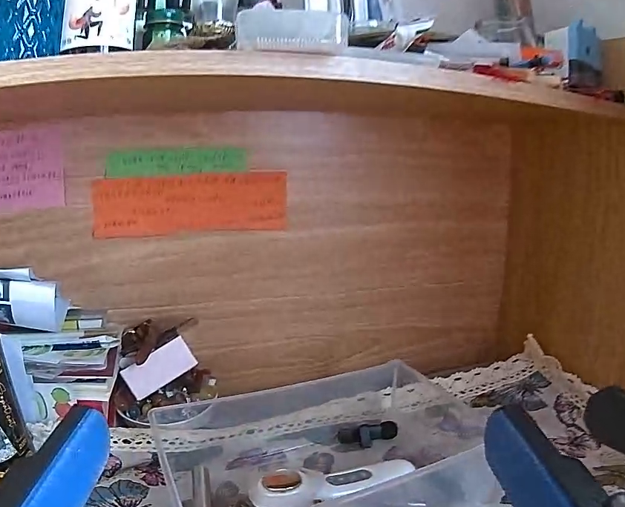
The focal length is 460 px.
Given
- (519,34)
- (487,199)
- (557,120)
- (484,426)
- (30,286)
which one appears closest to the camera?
(30,286)

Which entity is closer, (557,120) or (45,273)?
(45,273)

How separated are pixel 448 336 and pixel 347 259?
195 millimetres

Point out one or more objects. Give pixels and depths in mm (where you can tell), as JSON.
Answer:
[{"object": "wooden shelf", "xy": [224, 78], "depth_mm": 261}, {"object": "orange button", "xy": [280, 481], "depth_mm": 324}, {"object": "clear plastic box", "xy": [436, 393]}, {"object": "small black clip", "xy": [367, 432], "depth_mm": 421}]

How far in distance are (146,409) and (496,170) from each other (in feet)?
1.680

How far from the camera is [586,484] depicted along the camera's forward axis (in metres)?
0.069

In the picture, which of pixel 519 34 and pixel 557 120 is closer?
pixel 519 34

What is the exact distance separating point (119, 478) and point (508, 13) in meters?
0.651

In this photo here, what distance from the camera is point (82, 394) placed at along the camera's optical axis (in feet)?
1.162

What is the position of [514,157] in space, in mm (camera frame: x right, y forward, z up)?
(273, 569, 133)

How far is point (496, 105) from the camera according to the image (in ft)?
1.186

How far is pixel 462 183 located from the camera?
0.559m

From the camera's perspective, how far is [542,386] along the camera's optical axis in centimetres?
50.7

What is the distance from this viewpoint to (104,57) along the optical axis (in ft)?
0.713

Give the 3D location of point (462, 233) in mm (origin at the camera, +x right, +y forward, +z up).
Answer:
(195, 575, 28)

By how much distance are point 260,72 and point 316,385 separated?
0.288 meters

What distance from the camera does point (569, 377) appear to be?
467 mm

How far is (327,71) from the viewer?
0.260 metres
